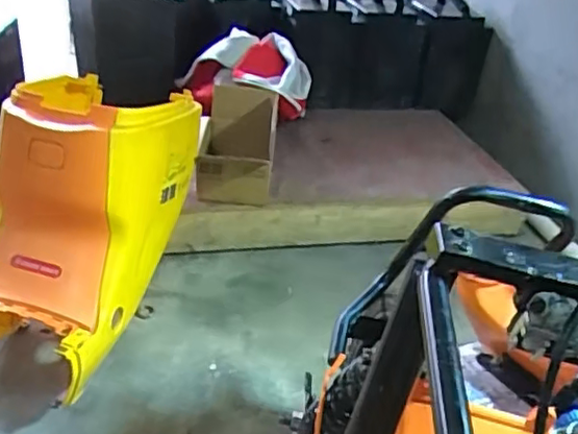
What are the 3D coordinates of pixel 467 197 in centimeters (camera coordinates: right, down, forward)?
(20.2, -2.2, 75.3)

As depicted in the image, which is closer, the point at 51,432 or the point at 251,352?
the point at 51,432

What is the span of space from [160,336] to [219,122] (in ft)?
1.722

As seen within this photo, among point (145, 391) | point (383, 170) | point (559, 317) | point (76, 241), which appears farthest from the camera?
point (383, 170)

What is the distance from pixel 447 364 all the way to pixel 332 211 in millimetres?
999

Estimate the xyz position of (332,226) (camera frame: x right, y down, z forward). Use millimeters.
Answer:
(91, 21, 1360)

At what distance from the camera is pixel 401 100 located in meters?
1.800

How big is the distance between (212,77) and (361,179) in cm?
41.7

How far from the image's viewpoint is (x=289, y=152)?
1.535 m

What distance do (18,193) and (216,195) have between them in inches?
17.21

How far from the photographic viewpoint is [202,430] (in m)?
1.010

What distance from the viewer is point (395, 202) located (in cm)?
140.6

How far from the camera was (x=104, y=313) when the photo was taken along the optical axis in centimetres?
99.1

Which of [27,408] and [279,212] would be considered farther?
[279,212]

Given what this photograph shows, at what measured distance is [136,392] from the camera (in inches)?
41.72

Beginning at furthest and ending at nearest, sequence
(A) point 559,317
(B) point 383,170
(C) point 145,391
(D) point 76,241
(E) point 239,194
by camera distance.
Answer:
(B) point 383,170 > (E) point 239,194 > (C) point 145,391 > (D) point 76,241 > (A) point 559,317

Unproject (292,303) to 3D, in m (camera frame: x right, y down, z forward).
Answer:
(0.006, 0.167, 1.266)

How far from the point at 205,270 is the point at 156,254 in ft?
0.717

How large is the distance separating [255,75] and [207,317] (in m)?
0.538

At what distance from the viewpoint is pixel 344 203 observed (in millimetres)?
1366

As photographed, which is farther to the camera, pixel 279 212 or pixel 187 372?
pixel 279 212

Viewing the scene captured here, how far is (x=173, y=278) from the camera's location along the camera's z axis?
1.273 meters

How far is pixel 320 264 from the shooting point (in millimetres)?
1516
